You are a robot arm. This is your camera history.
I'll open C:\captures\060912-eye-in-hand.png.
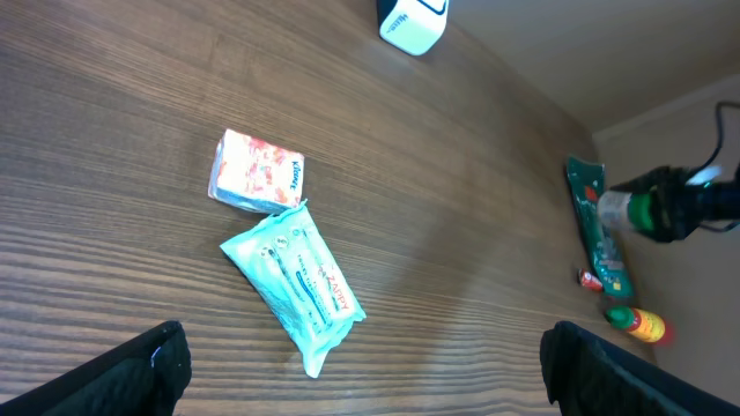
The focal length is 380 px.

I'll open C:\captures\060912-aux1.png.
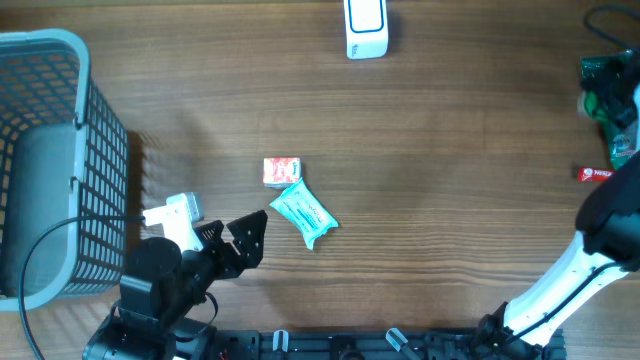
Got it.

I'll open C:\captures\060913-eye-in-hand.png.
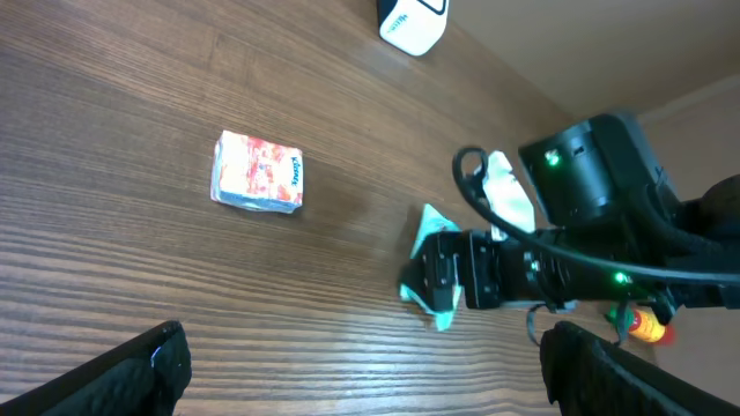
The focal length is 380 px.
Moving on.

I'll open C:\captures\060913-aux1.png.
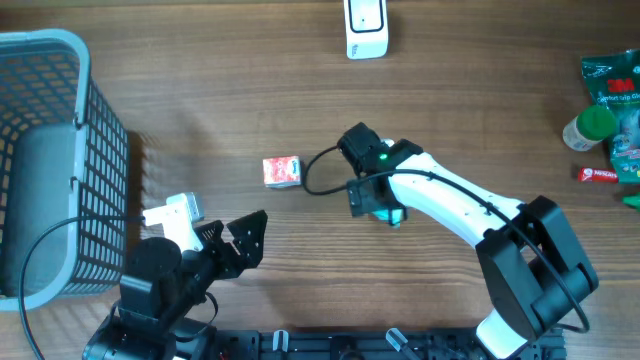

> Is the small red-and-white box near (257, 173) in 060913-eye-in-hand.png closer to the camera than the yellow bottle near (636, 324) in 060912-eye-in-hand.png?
Yes
